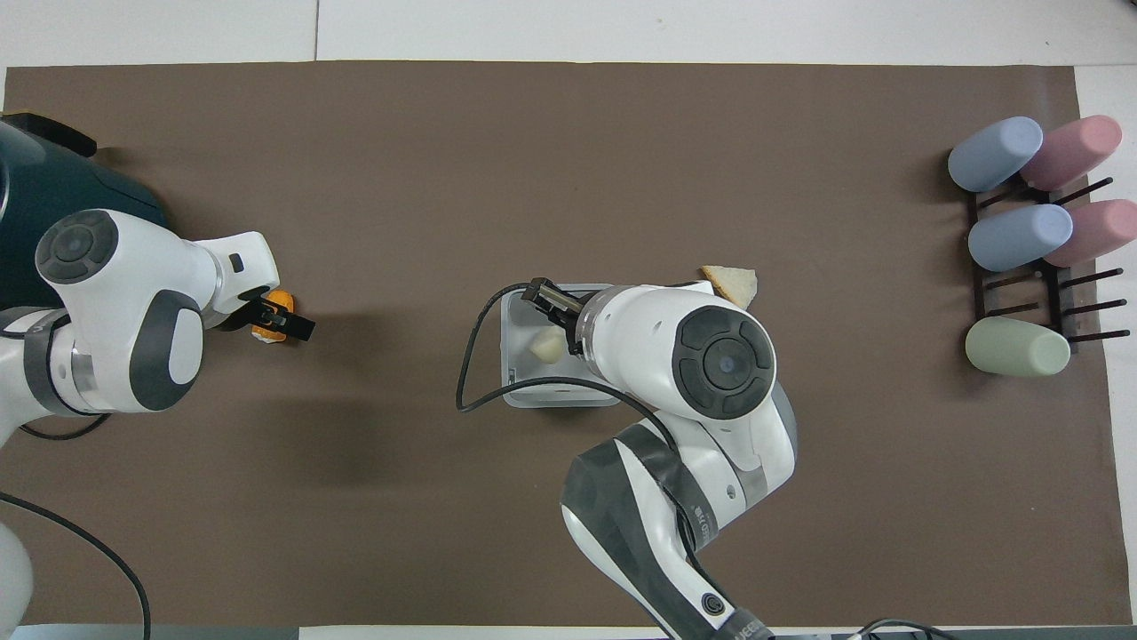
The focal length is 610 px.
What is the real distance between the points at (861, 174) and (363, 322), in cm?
74.3
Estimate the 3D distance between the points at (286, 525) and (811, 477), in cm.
71.5
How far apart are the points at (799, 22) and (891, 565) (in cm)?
78.5
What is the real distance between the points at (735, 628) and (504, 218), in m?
0.642
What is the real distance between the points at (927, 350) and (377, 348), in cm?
76.8
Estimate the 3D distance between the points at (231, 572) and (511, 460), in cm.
39.9
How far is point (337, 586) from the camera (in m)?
0.816
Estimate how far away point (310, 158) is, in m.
0.885
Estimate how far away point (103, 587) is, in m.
0.813
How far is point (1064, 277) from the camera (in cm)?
84.2
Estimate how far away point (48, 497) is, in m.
0.831
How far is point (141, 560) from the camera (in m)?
0.815
